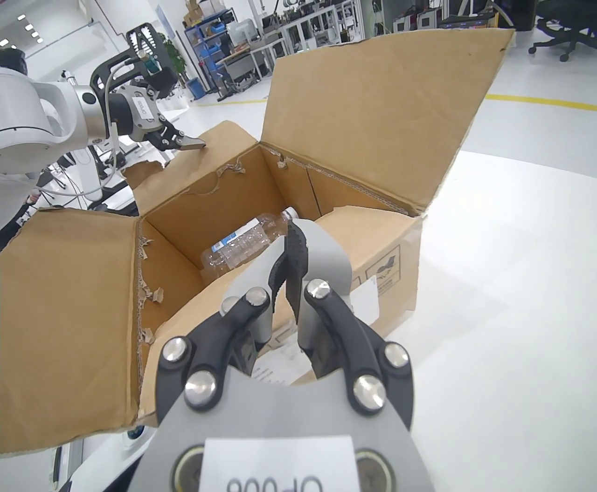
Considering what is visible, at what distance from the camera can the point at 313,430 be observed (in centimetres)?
5.2

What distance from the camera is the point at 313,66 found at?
244 millimetres

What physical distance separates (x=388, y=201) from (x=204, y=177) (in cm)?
28.5

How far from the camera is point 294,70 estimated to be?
27.0cm

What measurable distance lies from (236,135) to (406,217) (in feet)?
1.07

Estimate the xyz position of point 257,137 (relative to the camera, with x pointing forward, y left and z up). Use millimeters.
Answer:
(2530, 377, 1164)

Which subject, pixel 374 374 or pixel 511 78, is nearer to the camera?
pixel 374 374

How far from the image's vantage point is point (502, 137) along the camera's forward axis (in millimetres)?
1237

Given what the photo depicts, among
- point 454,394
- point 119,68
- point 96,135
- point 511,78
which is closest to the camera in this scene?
point 454,394

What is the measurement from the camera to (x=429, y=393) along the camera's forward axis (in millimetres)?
211

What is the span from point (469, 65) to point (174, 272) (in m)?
0.38

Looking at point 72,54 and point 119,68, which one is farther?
point 72,54

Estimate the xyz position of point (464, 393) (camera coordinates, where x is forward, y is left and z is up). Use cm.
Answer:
(20.0, -16.8, -14.8)

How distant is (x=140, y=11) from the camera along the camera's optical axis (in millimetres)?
4447

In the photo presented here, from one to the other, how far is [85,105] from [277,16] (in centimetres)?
537.7

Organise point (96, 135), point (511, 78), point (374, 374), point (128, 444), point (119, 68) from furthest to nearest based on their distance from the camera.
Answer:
point (511, 78) > point (128, 444) > point (96, 135) > point (119, 68) > point (374, 374)

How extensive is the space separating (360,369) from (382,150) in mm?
176

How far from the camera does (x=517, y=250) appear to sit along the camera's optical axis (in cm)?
26.2

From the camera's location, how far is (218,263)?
0.38m

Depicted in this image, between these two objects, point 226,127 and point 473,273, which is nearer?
point 473,273

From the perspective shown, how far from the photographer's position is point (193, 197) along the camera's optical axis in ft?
1.19

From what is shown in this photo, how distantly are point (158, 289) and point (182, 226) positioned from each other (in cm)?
14.4

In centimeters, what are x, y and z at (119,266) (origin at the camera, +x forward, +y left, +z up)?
(23.9, 18.6, -2.9)
